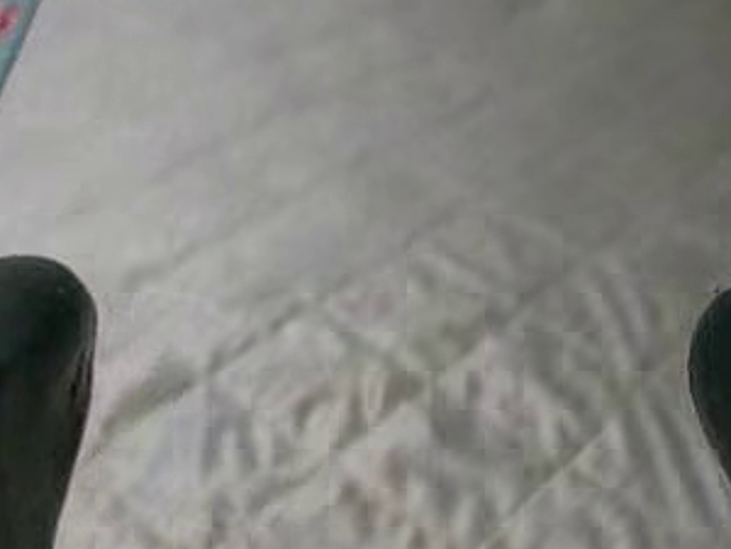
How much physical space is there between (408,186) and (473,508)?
32.2cm

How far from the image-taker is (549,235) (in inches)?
30.53

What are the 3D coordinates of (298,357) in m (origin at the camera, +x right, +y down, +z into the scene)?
(-0.043, 0.053, 0.634)

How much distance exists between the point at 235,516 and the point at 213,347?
0.132 metres

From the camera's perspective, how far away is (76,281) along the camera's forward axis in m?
0.099

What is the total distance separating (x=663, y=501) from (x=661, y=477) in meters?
0.019

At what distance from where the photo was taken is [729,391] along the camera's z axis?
0.100m

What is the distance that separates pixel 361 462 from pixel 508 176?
0.347 m

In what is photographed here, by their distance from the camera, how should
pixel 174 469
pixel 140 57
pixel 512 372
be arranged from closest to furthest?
1. pixel 174 469
2. pixel 512 372
3. pixel 140 57

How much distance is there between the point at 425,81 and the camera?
95.6cm

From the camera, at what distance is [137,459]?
1.823ft

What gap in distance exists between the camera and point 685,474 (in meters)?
0.597

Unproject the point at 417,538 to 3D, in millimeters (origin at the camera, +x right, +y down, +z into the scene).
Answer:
(28, 142, 536)

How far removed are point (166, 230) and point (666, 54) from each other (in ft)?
2.073

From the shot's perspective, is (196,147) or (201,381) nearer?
(201,381)

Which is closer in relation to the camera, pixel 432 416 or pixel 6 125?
pixel 432 416

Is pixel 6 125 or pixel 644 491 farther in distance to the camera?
pixel 6 125

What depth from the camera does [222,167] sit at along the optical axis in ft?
2.614

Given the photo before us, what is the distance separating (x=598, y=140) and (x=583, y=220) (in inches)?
5.45

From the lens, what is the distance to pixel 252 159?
2.652 ft

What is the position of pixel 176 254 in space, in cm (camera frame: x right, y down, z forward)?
(-13.5, -1.3, 70.2)

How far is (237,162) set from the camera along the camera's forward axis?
803 mm

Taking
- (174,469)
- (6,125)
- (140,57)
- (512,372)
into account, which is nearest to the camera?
(174,469)
